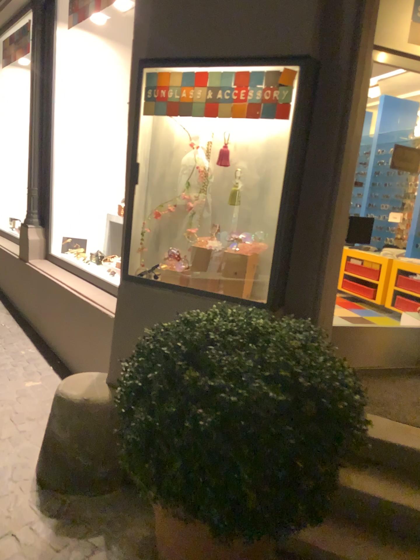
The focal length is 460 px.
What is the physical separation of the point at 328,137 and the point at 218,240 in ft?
2.05

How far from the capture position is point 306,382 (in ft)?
4.28

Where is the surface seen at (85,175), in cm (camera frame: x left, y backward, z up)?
(110, -407, 87)

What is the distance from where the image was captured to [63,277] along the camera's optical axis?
3.38 m

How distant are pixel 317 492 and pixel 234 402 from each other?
40 cm

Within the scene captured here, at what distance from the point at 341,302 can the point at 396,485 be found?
1568 mm

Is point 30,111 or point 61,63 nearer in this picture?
point 61,63

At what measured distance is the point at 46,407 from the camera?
2.63 metres

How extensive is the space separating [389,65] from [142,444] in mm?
2728

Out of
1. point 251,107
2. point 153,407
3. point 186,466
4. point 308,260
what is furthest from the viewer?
point 308,260

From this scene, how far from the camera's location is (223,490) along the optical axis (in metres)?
1.16

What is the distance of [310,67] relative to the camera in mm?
1779

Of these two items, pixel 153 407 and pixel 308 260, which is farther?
pixel 308 260

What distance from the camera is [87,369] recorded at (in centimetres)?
293

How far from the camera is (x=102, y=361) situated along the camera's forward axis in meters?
2.82

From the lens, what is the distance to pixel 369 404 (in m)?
2.66

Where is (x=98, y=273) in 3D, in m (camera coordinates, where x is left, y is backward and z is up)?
(0.82, -3.39, 0.00)

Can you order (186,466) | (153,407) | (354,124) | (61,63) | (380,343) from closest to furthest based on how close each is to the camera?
(186,466) → (153,407) → (354,124) → (380,343) → (61,63)

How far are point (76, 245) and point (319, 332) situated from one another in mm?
2810

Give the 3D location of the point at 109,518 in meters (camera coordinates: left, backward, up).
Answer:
(0.41, -1.91, -1.01)

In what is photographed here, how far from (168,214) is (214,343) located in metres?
0.95

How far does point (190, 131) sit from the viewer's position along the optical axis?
2.08 meters

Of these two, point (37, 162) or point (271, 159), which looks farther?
point (37, 162)
